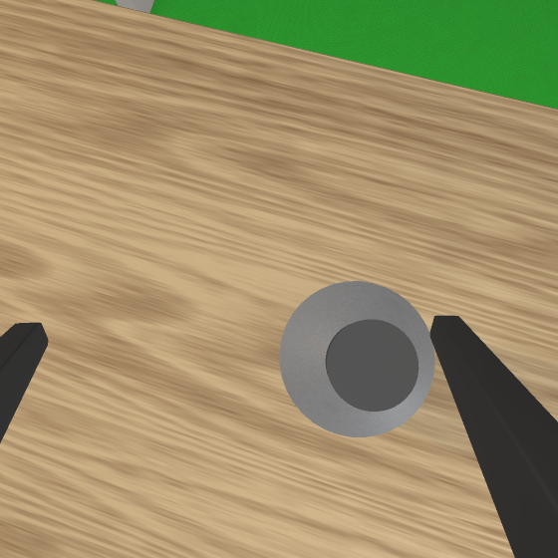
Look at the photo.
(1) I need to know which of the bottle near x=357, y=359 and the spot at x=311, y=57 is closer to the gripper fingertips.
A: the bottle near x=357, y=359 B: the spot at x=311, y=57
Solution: A
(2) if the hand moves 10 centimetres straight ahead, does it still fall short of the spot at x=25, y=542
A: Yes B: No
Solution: B
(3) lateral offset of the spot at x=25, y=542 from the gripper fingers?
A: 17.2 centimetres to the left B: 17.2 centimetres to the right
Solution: A
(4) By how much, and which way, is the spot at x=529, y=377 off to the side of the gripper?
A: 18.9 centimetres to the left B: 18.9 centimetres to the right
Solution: B
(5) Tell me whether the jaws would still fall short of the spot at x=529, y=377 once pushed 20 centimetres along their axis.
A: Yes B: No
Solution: B
